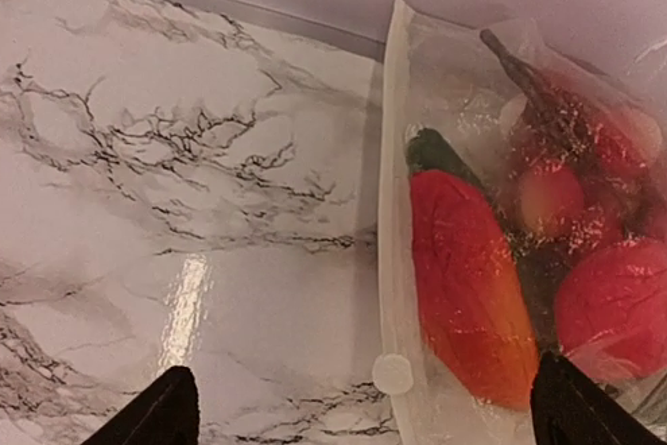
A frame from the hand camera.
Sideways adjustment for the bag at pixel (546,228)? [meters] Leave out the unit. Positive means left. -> -0.086
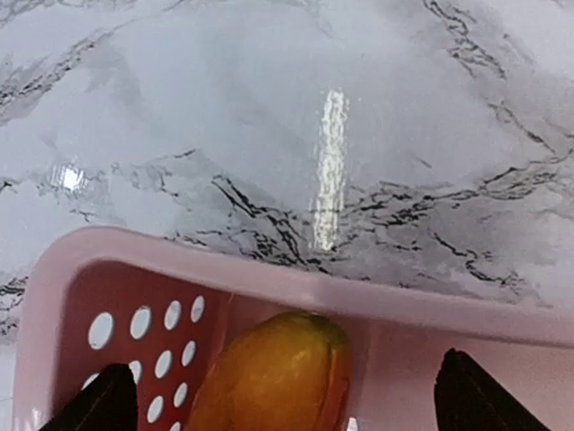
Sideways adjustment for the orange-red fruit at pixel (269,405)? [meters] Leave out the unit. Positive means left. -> 0.003
